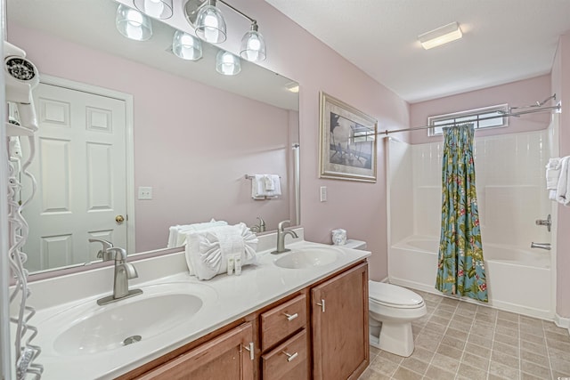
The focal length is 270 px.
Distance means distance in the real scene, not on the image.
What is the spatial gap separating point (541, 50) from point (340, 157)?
6.66ft

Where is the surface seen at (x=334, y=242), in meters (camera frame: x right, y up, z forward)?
(0.41, -0.44, 2.22)

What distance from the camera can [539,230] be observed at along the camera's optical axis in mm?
2973

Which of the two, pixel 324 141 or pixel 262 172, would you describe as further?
pixel 324 141

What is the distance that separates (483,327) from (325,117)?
221cm

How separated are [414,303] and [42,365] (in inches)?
76.7

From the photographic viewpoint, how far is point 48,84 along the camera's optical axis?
95 cm

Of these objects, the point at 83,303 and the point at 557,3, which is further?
the point at 557,3

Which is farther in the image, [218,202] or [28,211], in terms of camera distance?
[218,202]

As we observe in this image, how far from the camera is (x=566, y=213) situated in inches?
84.2

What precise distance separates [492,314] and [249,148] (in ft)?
8.84

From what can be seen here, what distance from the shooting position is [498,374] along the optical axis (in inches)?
66.2

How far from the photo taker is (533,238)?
301 cm

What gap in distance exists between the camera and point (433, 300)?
9.12 feet

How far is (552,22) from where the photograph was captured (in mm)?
1979

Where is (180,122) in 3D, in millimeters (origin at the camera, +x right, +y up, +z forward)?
(-521, 337, 1323)

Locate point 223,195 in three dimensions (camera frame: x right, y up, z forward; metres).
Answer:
(-0.35, -0.03, 1.51)

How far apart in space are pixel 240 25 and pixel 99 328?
166cm

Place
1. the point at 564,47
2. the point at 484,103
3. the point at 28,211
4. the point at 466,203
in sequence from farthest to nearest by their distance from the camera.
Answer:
the point at 484,103 → the point at 466,203 → the point at 564,47 → the point at 28,211

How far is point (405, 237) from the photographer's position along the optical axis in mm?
3607

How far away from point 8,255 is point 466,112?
165 inches

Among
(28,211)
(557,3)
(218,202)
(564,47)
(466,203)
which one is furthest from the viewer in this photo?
(466,203)

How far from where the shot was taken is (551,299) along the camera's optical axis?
231 centimetres
